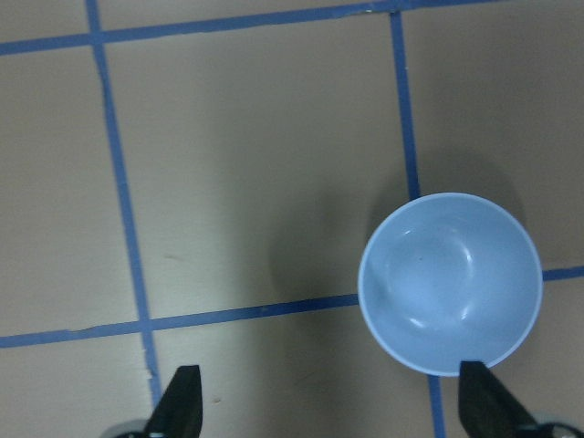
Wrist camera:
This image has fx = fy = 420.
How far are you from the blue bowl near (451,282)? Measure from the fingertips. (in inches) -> 9.0in
